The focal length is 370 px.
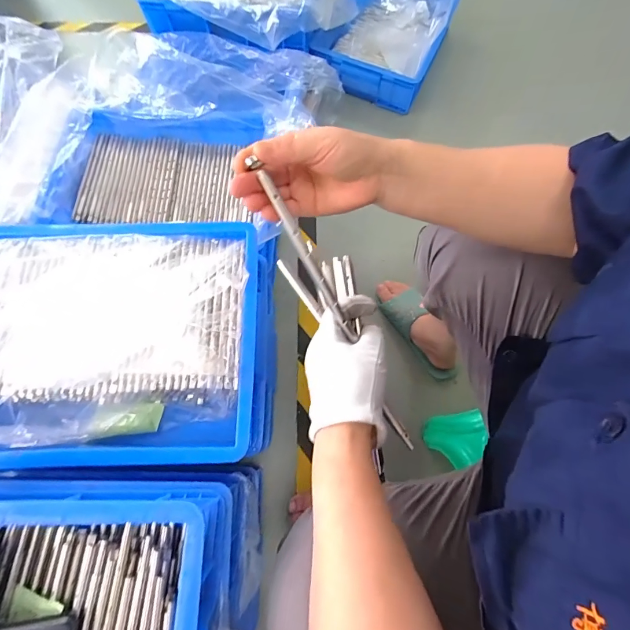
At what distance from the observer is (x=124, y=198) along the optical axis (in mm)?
699

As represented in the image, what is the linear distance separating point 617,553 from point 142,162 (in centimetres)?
84.3

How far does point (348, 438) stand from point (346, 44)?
112.8 cm

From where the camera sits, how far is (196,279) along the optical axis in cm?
47.1

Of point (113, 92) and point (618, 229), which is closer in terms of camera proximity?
point (618, 229)

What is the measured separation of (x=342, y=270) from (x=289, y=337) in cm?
43.2

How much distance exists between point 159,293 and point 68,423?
0.597 feet

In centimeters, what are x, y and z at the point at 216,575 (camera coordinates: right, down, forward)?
(-9.4, 24.3, 37.5)

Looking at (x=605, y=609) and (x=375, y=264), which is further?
(x=375, y=264)

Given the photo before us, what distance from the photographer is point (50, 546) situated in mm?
349

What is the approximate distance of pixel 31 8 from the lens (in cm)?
111.9

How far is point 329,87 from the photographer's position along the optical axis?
0.864 metres

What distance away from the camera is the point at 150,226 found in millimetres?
497

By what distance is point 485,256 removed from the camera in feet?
1.228

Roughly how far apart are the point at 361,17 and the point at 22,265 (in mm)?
1067

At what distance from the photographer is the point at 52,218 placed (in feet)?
2.062

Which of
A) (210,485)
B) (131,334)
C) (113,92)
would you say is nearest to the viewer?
(210,485)

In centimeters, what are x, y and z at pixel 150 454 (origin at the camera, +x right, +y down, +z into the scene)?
(-17.9, 14.8, 41.8)

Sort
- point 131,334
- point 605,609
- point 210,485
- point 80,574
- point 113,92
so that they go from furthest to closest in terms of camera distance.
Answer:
1. point 113,92
2. point 131,334
3. point 210,485
4. point 80,574
5. point 605,609

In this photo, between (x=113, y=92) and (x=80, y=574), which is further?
(x=113, y=92)

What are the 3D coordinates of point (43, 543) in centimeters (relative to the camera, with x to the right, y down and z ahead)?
(-24.2, 20.0, 35.0)

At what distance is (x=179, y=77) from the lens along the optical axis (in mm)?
612

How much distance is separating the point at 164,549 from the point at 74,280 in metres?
0.340
